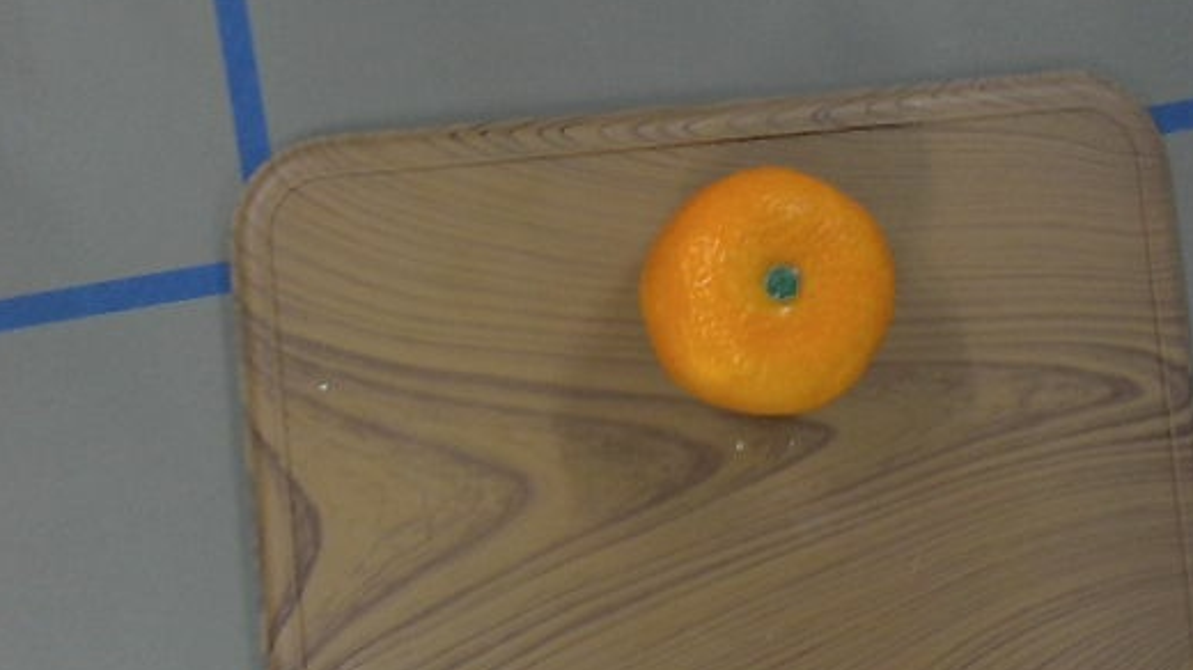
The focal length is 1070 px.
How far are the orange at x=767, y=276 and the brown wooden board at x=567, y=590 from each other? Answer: Around 11.8 centimeters
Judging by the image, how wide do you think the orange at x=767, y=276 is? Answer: Around 6.8 centimeters
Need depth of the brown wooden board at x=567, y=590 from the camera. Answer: Around 32.8 centimeters
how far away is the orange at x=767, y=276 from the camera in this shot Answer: Around 28.6 centimeters
